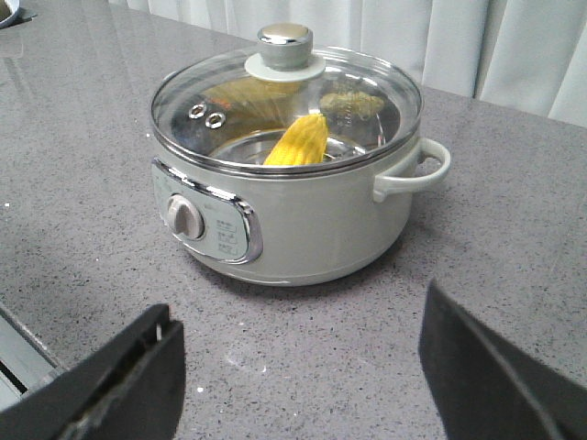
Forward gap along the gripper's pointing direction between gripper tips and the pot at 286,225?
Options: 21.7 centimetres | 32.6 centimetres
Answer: 21.7 centimetres
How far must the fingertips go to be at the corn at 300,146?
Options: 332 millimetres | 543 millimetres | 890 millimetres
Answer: 332 millimetres
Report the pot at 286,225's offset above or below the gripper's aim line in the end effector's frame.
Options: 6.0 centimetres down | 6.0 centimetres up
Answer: 6.0 centimetres down
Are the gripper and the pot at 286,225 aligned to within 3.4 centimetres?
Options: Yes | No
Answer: No
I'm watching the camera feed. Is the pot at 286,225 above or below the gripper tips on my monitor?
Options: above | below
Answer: above
